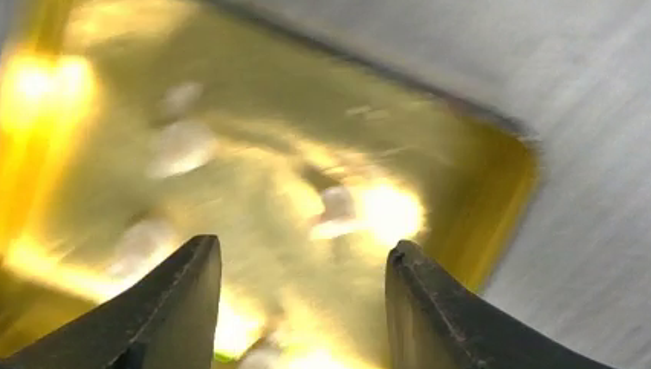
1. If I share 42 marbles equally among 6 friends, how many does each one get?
Each friend gets 7 marbles.
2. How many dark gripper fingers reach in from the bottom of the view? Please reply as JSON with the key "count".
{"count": 2}
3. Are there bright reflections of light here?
Yes, several bright glints
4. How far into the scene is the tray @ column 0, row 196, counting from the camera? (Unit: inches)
10.2
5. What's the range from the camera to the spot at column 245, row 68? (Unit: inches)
10.0
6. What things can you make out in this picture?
A shiny yellow tray, some blurry whitish objects, two dark gripper fingers and a grey surface
